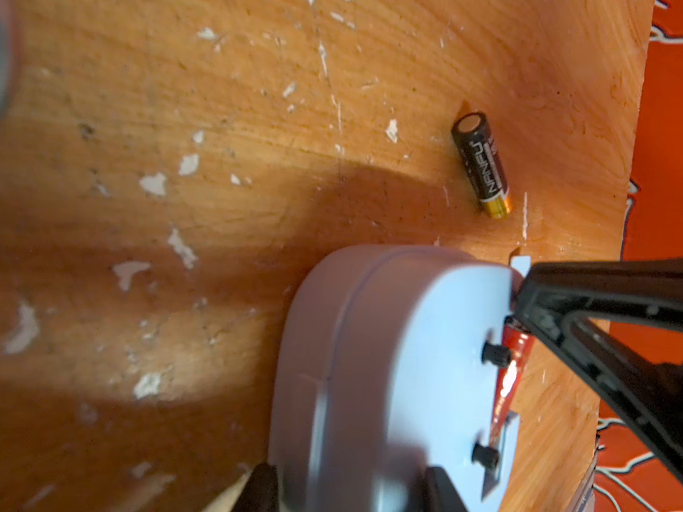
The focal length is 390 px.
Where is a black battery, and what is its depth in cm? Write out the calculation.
Pixel: (480, 170)
Opposite edges: (465, 114), (498, 218)
Size in pixels = sqrt((498 - 465)**2 + (218 - 114)**2) = 109 px
True size ~ 4.9 cm
Distance from the camera = focal length * true size / size in pixels = 390 * 4.9 / 109 = 17.5 cm
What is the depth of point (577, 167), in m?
0.312
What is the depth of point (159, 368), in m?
0.082
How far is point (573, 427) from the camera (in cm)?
41.7
